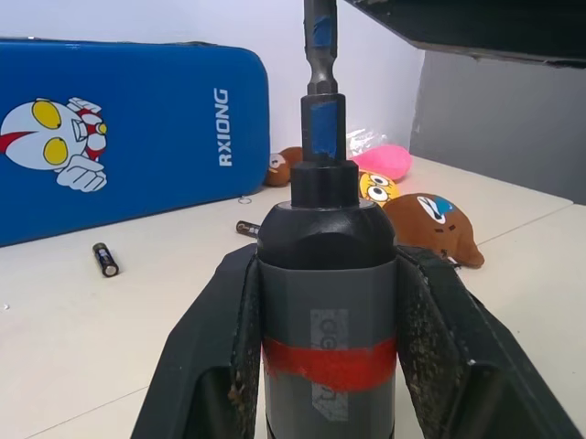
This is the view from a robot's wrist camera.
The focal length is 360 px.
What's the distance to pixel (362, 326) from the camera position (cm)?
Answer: ~8 cm
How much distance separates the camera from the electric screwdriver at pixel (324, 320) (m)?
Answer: ~0.08 m
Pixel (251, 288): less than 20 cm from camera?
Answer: yes
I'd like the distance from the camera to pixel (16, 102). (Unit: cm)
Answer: ~33 cm
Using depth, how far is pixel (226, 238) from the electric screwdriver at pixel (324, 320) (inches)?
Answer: ~13 in
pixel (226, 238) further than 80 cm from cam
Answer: no
